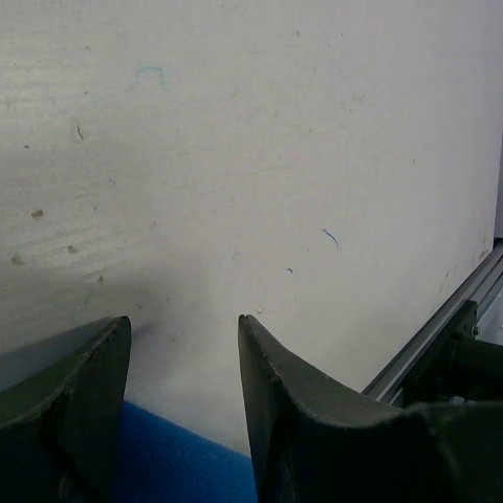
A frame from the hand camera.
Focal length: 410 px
Question: If you cut the picture in two and binned the half without the part of the blue towel located at column 166, row 463, which half, right or left, did you bin?
Answer: right

Question: Sweeping sideways from the photo's centre, which direction gets you to the small blue pen stroke located at column 145, row 68 before you hit the edge, right or left?
Answer: left

Question: Suppose I mirror this picture across its horizontal axis. Would the blue towel located at column 166, row 463 then appear on the left or right?
Answer: left

